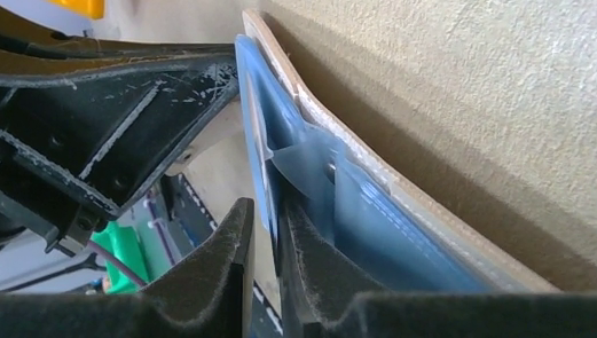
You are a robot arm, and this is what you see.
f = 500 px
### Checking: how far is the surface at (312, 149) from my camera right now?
It's 13 centimetres away.

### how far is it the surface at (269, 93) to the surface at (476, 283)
Estimated: 8 centimetres.

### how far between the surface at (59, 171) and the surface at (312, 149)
Best guess: 11 centimetres.

